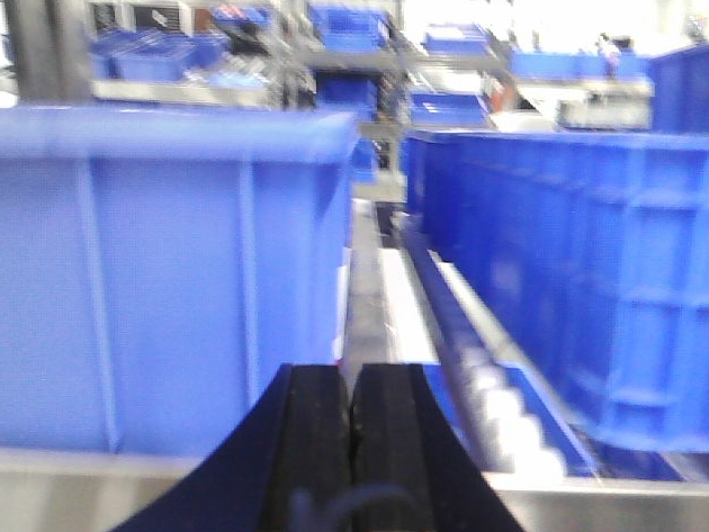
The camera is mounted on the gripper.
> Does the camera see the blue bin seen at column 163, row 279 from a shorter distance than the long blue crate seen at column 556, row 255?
yes
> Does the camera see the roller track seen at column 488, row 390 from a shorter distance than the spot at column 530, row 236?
yes
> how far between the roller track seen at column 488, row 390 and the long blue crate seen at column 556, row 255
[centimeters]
Going straight from the roller track seen at column 488, row 390 to the long blue crate seen at column 556, row 255 covers 9.5 centimeters.
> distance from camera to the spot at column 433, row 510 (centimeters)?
The spot at column 433, row 510 sits 7.2 centimeters from the camera.
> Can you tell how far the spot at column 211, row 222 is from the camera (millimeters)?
Looking through the camera, the spot at column 211, row 222 is about 236 millimeters away.
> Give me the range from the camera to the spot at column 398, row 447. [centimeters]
The distance from the camera to the spot at column 398, row 447 is 8.5 centimeters.
